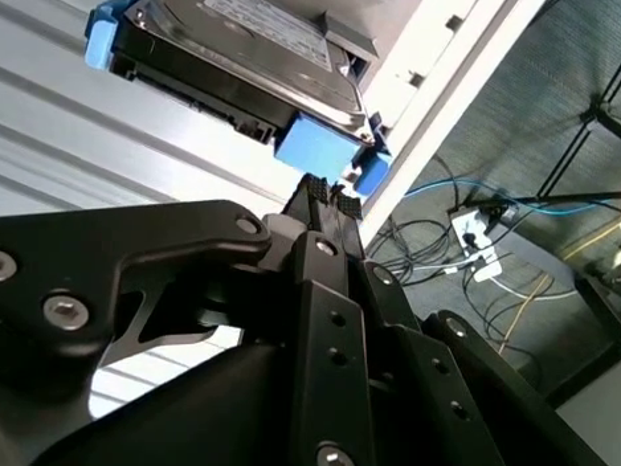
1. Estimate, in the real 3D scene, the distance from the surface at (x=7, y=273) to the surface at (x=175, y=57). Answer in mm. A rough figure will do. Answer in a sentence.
It comes to 127 mm.
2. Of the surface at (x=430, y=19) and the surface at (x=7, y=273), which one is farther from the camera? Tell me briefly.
Looks like the surface at (x=430, y=19).
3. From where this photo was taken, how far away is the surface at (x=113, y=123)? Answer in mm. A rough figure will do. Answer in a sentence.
It's about 350 mm away.
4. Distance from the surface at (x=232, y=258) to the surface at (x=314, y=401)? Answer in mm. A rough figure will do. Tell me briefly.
Roughly 43 mm.
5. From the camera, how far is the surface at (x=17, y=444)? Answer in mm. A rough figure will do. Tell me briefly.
62 mm from the camera.
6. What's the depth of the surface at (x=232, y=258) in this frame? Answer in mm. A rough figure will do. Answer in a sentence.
I'd say 107 mm.
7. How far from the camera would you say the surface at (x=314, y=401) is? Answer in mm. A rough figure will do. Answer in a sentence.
That's 72 mm.
